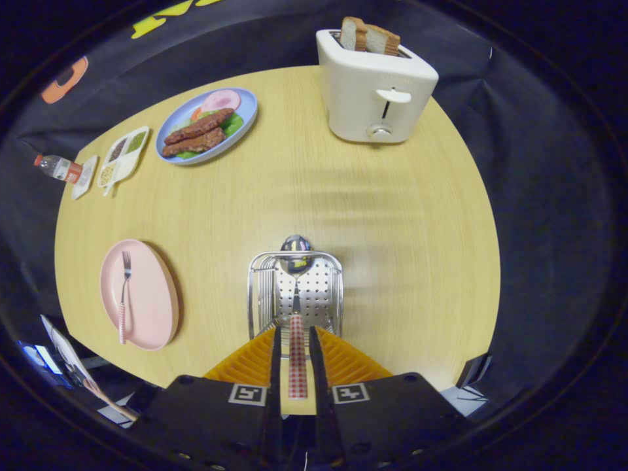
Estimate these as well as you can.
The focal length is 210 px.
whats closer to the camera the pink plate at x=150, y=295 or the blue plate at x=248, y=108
Weighing the pink plate at x=150, y=295 against the blue plate at x=248, y=108 for camera distance, the nearer is the pink plate.
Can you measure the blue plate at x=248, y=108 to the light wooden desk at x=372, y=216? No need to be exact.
The Euclidean distance from the blue plate at x=248, y=108 to the light wooden desk at x=372, y=216 measures 30cm.
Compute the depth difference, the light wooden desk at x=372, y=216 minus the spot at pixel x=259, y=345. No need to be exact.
How much farther the light wooden desk at x=372, y=216 is than the spot at pixel x=259, y=345 from the camera: 17cm.
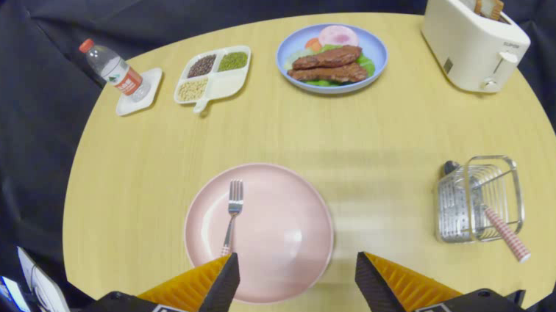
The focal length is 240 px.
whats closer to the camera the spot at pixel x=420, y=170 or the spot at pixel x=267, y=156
Weighing the spot at pixel x=420, y=170 against the spot at pixel x=267, y=156 for camera distance, the nearer is the spot at pixel x=420, y=170.
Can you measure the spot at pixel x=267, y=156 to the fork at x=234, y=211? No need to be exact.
The Euclidean distance from the spot at pixel x=267, y=156 to the fork at x=234, y=211 measures 10cm.
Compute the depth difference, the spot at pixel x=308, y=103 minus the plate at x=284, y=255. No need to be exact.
How much farther the spot at pixel x=308, y=103 is than the plate at x=284, y=255 from the camera: 10cm.
